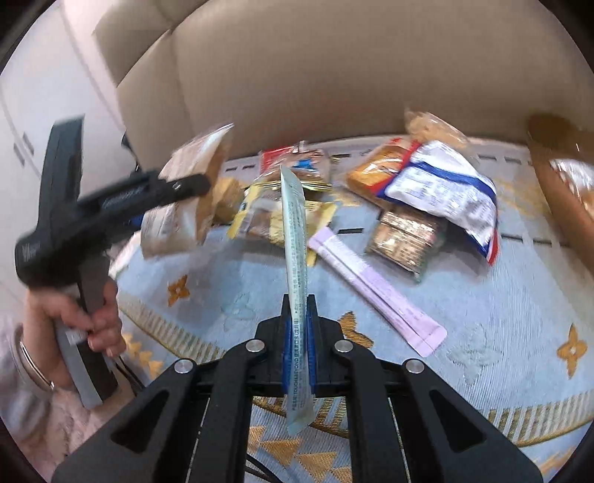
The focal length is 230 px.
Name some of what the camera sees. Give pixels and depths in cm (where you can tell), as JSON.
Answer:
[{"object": "thin pale blue stick sachet", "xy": [297, 260], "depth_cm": 10.4}, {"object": "blue-white bag", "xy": [446, 193]}, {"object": "pink stick sachet", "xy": [371, 286], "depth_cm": 17.1}, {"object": "orange bun pack", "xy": [375, 167]}, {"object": "clear biscuit pack", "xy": [405, 234]}, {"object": "yellow wrapper", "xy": [267, 216]}]

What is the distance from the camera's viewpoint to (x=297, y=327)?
95 millimetres

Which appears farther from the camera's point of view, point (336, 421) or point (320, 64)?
point (320, 64)

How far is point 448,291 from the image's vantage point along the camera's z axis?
144mm

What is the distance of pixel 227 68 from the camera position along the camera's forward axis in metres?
0.24

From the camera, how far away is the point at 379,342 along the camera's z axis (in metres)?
0.14

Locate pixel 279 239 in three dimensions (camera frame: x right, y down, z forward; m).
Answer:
(-0.015, -0.009, 0.205)

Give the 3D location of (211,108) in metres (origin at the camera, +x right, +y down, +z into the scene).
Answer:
(-0.137, -0.227, 0.299)

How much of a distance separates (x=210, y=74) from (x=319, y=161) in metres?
0.22

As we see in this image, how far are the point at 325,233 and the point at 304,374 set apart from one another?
0.499 feet

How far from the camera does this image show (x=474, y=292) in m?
0.13

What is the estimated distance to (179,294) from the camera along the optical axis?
9.69 inches

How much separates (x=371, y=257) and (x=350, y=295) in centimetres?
3.8

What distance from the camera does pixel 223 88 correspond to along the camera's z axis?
0.27 m

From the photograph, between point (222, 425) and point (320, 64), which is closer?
point (222, 425)

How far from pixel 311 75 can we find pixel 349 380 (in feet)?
1.07

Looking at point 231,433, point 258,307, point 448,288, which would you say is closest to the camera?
point 231,433

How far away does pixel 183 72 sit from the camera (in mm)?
258
